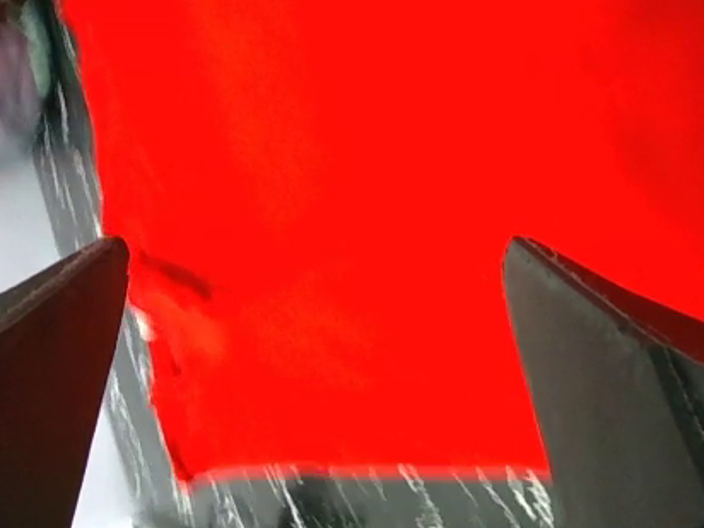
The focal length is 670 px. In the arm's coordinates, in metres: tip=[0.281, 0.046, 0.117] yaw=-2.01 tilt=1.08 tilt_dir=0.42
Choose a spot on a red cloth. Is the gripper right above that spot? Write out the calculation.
Red cloth: pixel (419, 9)
Where the gripper would land: (565, 183)
Offset right in the picture: about -0.062 m
Offset up in the picture: about 0.049 m
Picture right, in the arm's axes = (cos(yaw), sin(yaw)) = (cos(-2.01), sin(-2.01)) = (-0.425, -0.905)
Picture up, in the arm's axes = (-sin(yaw), cos(yaw)) = (0.905, -0.425)
Move = offset right * picture right + offset up * picture up = -0.062 * (-0.425, -0.905) + 0.049 * (0.905, -0.425) = (0.071, 0.035) m
Target = tip + move = (0.281, 0.046) + (0.071, 0.035) = (0.352, 0.081) m
Distance to move = sqrt(0.071^2 + 0.035^2) = 0.079 m
Lined up (within 0.02 m)? 0.079 >= 0.02, so no
